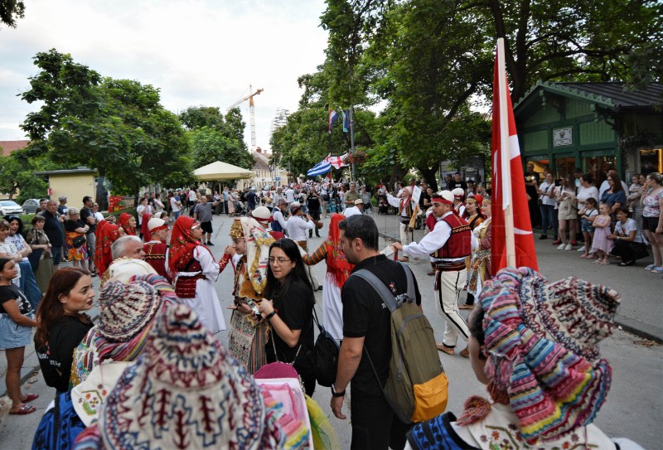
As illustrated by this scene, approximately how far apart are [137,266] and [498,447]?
10.5 ft

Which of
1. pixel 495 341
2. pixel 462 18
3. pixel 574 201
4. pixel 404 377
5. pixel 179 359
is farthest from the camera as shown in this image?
pixel 462 18

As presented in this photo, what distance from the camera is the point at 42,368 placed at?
2.95 meters

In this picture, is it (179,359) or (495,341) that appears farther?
(495,341)

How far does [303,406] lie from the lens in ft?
6.91

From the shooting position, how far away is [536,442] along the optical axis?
1687 millimetres

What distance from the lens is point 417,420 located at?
2887mm

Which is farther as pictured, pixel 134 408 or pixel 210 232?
pixel 210 232

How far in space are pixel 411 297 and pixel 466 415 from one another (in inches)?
46.4

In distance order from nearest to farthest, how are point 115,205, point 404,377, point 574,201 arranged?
point 404,377, point 574,201, point 115,205

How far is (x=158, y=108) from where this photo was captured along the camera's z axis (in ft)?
101

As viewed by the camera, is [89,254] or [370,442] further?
[89,254]

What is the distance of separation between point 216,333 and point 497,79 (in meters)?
4.88

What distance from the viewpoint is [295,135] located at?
44.0 metres

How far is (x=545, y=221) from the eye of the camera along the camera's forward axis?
49.5ft

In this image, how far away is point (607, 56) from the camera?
57.1 feet

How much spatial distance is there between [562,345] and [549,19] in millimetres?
16814

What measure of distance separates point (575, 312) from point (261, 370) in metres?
1.61

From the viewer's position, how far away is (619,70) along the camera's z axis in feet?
56.5

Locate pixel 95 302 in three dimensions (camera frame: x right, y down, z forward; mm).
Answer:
(-4780, 1563, 10141)

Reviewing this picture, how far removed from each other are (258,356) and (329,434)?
1.60m

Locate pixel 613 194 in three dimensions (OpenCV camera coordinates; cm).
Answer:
(648, -70, 1148)

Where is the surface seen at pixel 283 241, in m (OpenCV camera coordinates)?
(-0.37, 0.13, 3.82)
